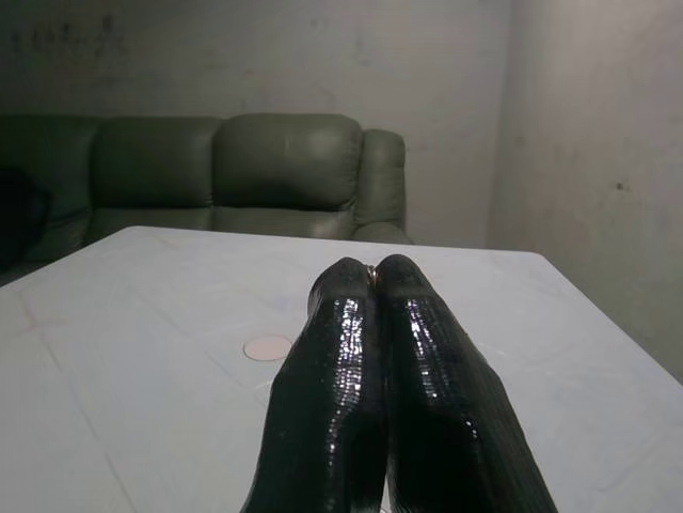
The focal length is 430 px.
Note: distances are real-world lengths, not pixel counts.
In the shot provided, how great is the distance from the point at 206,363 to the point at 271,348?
0.062 m

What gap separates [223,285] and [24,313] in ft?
0.713

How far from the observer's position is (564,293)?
1.939 feet

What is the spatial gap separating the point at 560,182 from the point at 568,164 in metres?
0.054

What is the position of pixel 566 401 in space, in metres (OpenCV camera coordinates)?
(0.186, 0.124, 0.358)

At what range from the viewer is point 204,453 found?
0.961ft

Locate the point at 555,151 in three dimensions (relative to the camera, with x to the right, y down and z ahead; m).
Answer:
(0.520, -0.241, 1.054)

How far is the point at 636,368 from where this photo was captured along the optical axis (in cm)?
40.8

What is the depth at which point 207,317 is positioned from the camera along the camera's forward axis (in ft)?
1.586

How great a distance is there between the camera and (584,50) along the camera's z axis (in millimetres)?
924

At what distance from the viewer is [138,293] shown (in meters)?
0.541

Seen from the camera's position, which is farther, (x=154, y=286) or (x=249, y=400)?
(x=154, y=286)

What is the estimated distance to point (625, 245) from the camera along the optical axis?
2.514 ft

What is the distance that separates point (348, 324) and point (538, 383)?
372 millimetres

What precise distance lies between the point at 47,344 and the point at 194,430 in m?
0.208

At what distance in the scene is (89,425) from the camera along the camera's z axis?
31.5 centimetres

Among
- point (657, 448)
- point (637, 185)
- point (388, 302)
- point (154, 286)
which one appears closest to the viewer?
point (388, 302)

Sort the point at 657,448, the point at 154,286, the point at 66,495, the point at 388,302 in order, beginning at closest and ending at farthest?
the point at 388,302 < the point at 66,495 < the point at 657,448 < the point at 154,286

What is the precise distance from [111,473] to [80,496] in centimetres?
1.9

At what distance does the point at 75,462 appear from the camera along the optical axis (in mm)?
283

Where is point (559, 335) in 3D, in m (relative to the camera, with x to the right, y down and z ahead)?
(0.237, 0.091, 0.470)

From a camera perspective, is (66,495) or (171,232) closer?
(66,495)

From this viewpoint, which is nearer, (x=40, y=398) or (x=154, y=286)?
(x=40, y=398)
